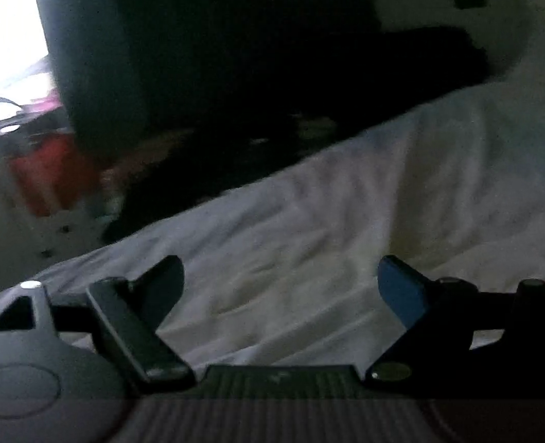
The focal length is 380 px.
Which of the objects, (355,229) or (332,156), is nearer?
(355,229)

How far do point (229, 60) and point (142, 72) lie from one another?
395mm

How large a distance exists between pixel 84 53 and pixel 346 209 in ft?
4.652

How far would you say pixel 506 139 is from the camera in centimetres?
56.1

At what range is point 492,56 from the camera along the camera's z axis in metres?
1.224

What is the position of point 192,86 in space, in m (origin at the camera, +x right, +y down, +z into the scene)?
(-0.354, -0.583, 1.582)

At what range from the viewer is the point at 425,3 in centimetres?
141.5

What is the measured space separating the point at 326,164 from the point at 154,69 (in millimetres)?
1145

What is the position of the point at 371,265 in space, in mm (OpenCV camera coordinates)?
(114, 53, 436)

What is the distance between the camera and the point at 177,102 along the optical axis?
1.581 meters

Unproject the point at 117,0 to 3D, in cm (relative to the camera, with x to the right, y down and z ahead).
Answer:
(-69.0, -94.0, 137.1)

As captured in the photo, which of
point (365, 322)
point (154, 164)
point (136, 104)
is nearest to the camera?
point (365, 322)

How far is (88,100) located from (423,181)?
143.6cm

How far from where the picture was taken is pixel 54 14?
1293 millimetres

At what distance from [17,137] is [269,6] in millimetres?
1245

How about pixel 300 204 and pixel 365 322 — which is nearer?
pixel 365 322

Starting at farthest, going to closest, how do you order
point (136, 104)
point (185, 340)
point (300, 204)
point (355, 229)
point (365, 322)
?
point (136, 104) > point (300, 204) > point (355, 229) > point (185, 340) > point (365, 322)

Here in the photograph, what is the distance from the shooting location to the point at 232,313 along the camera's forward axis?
0.446 m

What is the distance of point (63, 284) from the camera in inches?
24.17

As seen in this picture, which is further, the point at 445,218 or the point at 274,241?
the point at 274,241

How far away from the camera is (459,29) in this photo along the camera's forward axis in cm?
131.6

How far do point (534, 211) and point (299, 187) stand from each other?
392mm

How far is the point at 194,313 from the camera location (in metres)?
0.466
